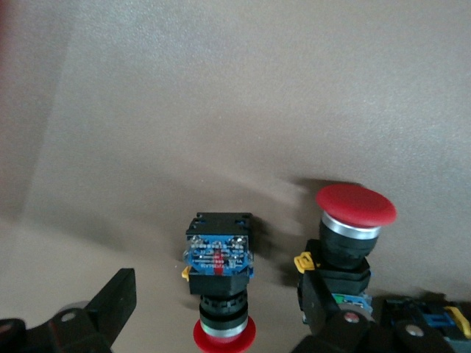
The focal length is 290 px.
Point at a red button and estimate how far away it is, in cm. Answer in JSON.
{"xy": [357, 206], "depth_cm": 13.7}
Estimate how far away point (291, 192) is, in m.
0.164
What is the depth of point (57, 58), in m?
0.150
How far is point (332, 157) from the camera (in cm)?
15.6
